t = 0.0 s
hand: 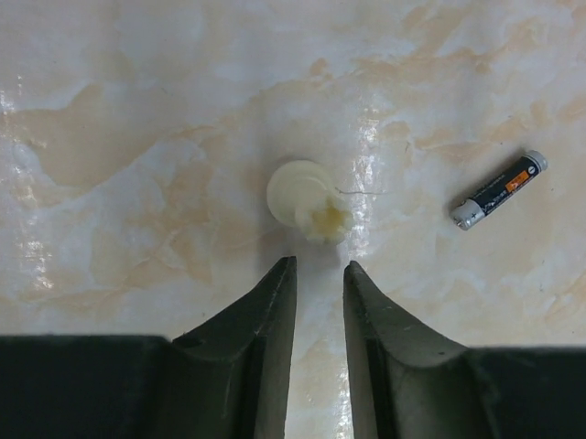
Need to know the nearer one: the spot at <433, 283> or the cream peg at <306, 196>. the cream peg at <306, 196>
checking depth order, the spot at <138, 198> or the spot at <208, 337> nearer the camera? the spot at <208, 337>
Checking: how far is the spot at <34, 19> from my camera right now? 4.5 inches
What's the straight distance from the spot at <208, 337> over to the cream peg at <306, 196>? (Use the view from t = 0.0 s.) 2.6 inches
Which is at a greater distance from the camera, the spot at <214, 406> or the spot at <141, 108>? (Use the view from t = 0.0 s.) the spot at <141, 108>
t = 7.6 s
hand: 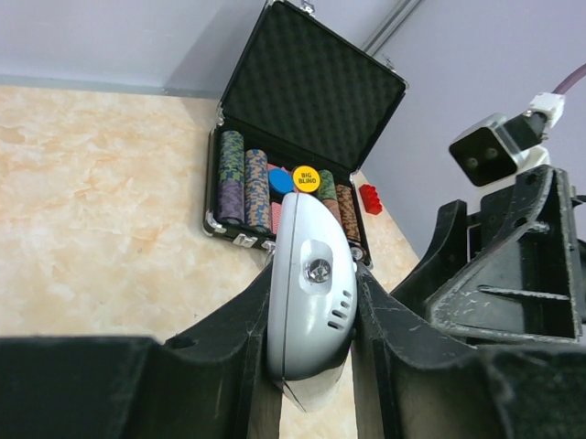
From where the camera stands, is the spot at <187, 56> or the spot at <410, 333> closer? the spot at <410, 333>
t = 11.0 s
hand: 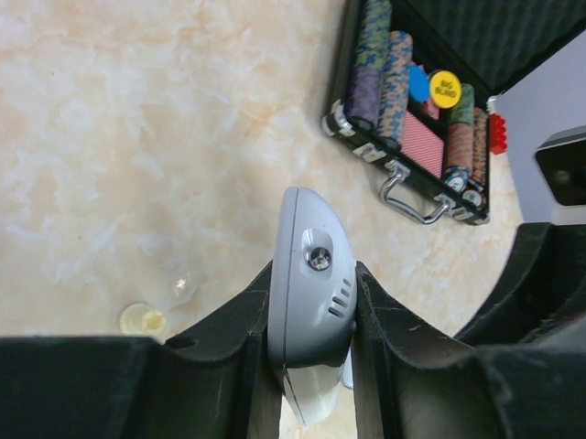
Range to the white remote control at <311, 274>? 3.5 inches
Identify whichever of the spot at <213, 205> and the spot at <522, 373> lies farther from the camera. the spot at <213, 205>
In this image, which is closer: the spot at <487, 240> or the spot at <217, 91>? the spot at <217, 91>
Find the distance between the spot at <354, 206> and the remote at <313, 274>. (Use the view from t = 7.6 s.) 26.3 inches
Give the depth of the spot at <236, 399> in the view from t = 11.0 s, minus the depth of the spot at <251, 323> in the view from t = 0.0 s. -1.1 inches
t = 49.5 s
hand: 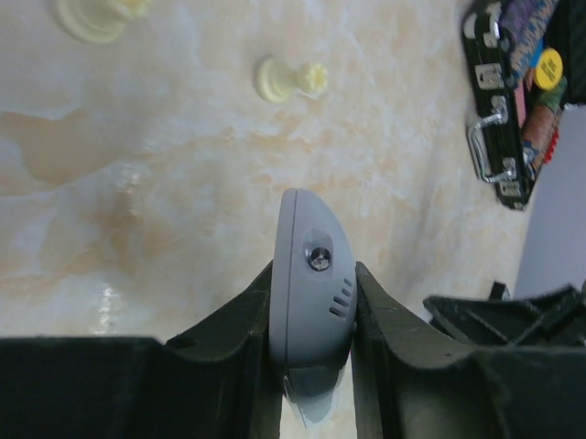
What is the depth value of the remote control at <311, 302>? 3.7 inches
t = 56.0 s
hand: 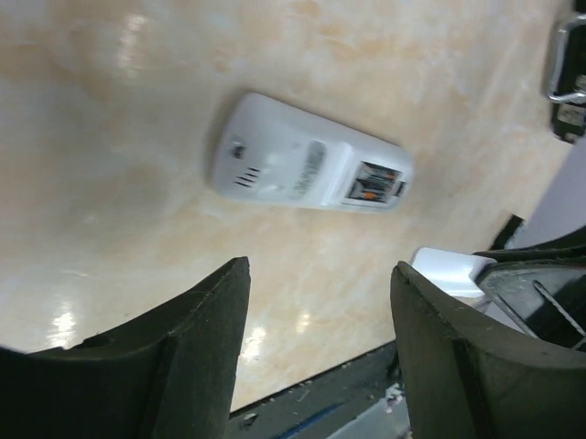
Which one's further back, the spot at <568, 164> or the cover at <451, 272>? the spot at <568, 164>
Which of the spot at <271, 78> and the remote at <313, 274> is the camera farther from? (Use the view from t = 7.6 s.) the spot at <271, 78>
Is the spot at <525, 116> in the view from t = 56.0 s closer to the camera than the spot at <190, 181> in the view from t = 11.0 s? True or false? false
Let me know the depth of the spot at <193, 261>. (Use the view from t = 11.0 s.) 12.3 inches
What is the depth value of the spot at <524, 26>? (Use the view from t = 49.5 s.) 14.8 inches
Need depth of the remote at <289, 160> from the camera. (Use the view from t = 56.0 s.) 6.4 inches
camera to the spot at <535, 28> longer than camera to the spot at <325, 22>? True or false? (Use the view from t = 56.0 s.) true
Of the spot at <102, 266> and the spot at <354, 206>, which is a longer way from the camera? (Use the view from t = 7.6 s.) the spot at <354, 206>
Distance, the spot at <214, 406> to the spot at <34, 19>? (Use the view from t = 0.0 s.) 4.9 inches
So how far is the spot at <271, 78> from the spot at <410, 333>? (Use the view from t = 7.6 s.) 25.0 inches
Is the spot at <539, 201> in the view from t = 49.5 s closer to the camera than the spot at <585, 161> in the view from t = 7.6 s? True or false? false
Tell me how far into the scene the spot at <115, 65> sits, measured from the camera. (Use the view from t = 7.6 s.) 24.4 inches
